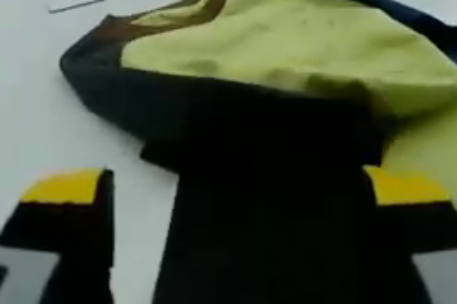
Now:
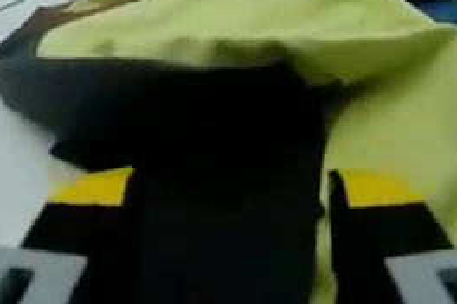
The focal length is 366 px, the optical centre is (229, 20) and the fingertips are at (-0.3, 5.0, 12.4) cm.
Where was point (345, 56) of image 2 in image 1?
[393, 97]
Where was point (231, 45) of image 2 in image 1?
[296, 76]
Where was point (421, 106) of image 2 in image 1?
[451, 143]
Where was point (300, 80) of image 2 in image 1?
[352, 114]
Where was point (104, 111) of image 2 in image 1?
[181, 123]
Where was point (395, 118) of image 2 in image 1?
[429, 151]
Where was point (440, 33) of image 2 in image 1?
out of view
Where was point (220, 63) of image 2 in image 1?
[288, 91]
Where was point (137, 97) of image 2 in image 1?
[212, 114]
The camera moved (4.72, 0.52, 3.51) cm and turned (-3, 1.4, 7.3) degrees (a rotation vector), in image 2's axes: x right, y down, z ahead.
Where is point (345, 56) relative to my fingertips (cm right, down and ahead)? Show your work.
In image 1: (393, 97)
Lens distortion: too large to triangulate
Depth by eye ≈ 15.7 cm
Right of the camera ≈ 5.2 cm
Down from the camera ≈ 1.6 cm
Offset = (right, down, depth) - fingertips = (5.2, 1.6, 15.7) - (-0.3, 5.0, 12.4) = (5.5, -3.4, 3.3) cm
Would the fingertips close on that exact spot? no
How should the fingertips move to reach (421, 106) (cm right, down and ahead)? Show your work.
In image 1: (451, 143)
Lens distortion: too large to triangulate
Depth by eye ≈ 14.3 cm
Right of the camera ≈ 8.5 cm
Down from the camera ≈ 3.8 cm
Offset = (right, down, depth) - fingertips = (8.5, 3.8, 14.3) - (-0.3, 5.0, 12.4) = (8.8, -1.2, 1.9) cm
Would the fingertips close on that exact spot? no
